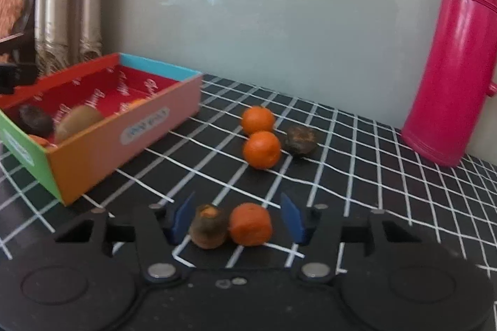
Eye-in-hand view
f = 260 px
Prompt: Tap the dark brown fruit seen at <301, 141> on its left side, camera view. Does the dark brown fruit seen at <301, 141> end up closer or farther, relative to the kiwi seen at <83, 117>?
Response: farther

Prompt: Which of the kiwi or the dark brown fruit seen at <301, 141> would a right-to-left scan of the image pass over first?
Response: the dark brown fruit

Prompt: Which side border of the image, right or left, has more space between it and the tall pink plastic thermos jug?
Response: left

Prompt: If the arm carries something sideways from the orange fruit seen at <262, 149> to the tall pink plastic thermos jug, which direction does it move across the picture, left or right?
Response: right

